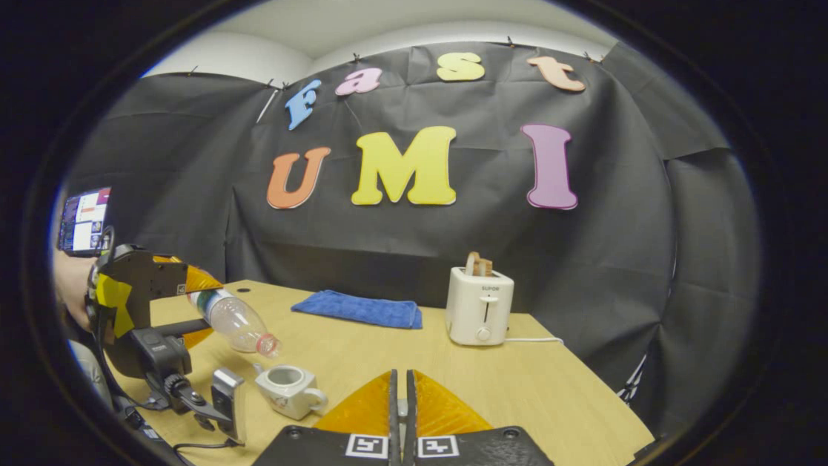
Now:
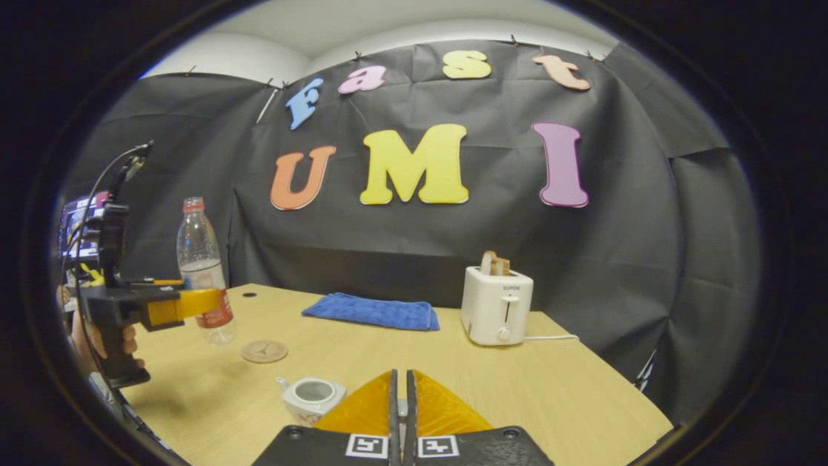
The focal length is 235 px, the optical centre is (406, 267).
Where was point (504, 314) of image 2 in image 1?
[483, 315]
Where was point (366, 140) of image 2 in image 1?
[359, 142]
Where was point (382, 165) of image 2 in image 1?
[373, 167]
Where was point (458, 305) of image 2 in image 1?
[443, 305]
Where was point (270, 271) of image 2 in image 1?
[264, 268]
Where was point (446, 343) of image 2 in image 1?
[428, 341]
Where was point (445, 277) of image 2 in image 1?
[433, 277]
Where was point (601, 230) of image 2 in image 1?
[590, 232]
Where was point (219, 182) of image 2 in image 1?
[218, 181]
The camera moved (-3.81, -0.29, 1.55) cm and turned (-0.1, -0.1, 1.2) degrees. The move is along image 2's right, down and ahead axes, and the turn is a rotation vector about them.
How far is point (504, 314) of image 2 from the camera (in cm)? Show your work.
Match in image 1: (483, 315)
Lens distortion: too large to triangulate
Depth by eye: about 43.6 cm
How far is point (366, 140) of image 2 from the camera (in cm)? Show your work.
Match in image 1: (359, 142)
Lens distortion: too large to triangulate
Depth by eye: about 74.4 cm
